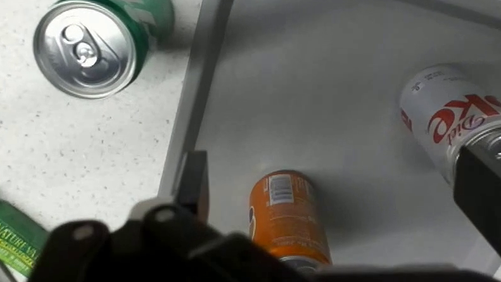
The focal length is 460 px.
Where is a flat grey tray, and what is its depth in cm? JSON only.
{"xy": [317, 18], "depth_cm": 33.7}
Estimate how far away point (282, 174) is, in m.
0.388
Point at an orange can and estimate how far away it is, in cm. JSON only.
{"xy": [287, 211], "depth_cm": 34.2}
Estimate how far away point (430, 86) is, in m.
0.335
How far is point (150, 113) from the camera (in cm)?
36.8
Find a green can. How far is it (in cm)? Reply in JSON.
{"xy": [144, 6], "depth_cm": 26.8}
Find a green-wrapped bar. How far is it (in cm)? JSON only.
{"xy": [3, 233], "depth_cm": 38.6}
